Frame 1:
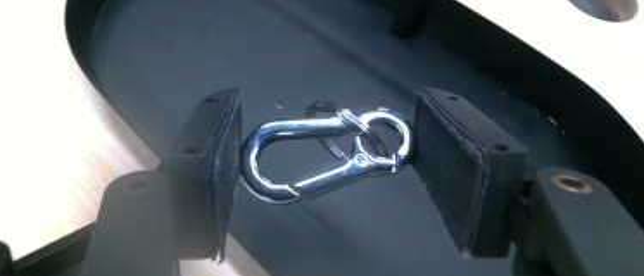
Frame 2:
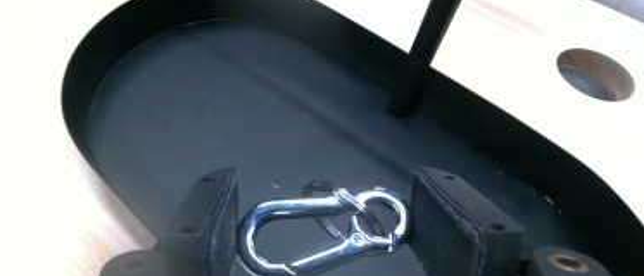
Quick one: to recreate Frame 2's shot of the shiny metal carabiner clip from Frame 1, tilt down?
no
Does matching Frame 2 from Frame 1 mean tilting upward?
yes
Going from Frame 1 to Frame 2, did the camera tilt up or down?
up
